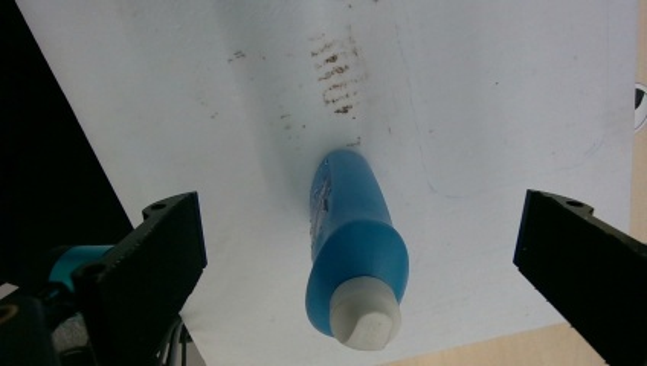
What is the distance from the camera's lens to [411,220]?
1.133 ft

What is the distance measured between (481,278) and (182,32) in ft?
1.28

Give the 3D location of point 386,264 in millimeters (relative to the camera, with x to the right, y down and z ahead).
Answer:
(32, 41, 165)

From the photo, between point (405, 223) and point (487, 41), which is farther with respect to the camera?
point (405, 223)

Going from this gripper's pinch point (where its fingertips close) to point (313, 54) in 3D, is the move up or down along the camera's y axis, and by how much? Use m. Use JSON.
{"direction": "up", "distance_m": 0.119}

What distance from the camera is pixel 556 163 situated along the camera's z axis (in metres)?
0.33

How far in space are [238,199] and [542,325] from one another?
383 millimetres

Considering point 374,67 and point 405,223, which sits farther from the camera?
point 405,223

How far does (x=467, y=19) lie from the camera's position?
28.3 cm

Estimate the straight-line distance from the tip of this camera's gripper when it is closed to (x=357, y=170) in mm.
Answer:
154

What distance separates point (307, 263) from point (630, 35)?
0.37 metres

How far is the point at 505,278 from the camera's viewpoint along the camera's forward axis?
37.1 cm

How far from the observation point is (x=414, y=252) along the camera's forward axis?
1.175ft

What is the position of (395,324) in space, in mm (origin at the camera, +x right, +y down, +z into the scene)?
(31, 60, 141)

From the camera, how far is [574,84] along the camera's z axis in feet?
0.99

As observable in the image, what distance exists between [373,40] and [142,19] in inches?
7.75

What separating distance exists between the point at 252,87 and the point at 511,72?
9.25 inches

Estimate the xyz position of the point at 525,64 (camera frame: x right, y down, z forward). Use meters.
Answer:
(0.182, -0.106, 0.296)

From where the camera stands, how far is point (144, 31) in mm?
282

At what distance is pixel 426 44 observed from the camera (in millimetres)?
289

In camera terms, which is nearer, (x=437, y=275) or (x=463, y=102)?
(x=463, y=102)

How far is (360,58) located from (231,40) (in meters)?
0.11

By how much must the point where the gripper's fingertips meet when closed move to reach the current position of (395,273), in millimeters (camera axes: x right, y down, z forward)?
(28, 39, 55)

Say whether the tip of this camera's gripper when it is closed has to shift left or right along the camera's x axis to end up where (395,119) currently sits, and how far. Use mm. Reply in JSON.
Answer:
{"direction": "right", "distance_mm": 60}

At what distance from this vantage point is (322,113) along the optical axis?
30.8cm
